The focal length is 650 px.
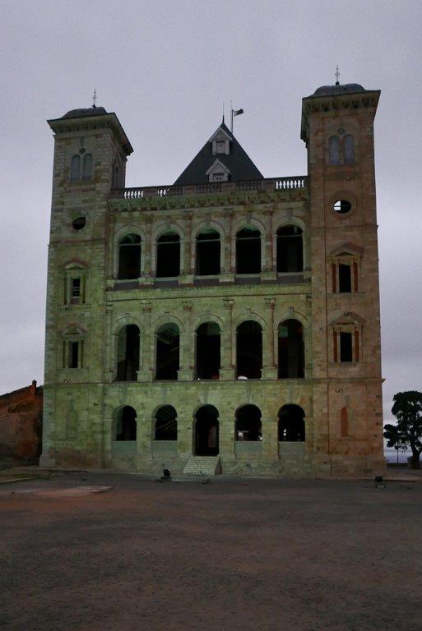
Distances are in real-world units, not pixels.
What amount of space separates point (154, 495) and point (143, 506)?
141 inches

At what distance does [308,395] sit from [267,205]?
12073 mm

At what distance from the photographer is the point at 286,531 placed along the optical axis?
16078mm

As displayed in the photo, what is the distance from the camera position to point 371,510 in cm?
2047

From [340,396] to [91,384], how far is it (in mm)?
15309

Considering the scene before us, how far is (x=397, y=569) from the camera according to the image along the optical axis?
11.7 m

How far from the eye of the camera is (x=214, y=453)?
142 ft

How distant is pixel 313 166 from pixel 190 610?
34774 millimetres

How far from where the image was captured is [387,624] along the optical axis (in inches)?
341

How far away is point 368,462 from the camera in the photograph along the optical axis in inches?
1441

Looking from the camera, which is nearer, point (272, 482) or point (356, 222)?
point (272, 482)

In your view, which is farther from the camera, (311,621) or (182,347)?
(182,347)

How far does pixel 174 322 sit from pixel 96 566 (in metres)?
29.3

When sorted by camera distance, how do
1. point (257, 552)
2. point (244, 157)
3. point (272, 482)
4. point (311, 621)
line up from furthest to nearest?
point (244, 157), point (272, 482), point (257, 552), point (311, 621)

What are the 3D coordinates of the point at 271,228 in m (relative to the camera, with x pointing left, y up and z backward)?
(-3.74, 5.41, -40.62)

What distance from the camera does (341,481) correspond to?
3344 centimetres

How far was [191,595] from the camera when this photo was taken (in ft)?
32.9

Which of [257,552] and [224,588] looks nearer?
[224,588]

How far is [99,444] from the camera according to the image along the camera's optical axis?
133 ft

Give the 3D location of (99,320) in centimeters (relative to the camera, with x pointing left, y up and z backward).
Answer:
(714, -34, -4156)

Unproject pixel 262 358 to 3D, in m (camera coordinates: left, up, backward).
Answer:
(-3.41, -2.89, -43.56)

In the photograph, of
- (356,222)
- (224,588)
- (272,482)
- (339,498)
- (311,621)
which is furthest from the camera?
(356,222)

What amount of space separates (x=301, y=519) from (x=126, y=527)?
16.3 feet
